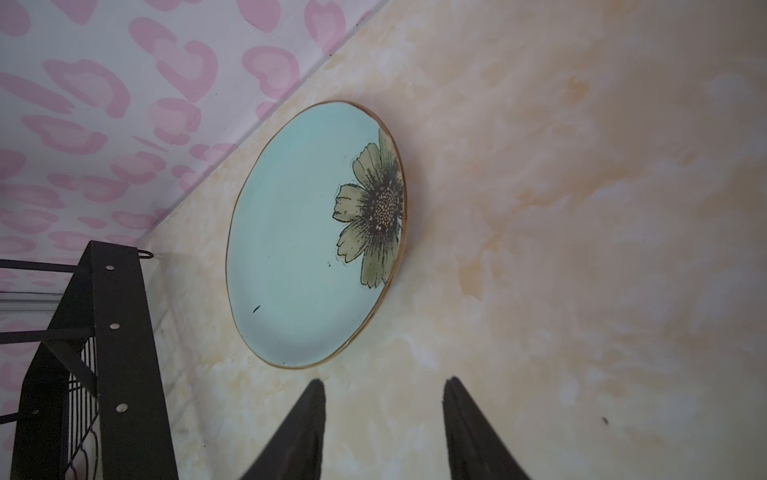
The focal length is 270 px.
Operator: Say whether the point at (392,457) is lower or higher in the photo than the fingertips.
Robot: In the photo, the point at (392,457) appears lower than the fingertips.
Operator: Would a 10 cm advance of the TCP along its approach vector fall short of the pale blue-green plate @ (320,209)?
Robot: yep
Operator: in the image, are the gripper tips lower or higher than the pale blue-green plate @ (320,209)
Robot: The gripper tips are lower in the image.
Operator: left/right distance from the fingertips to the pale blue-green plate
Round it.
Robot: About 5 cm left.
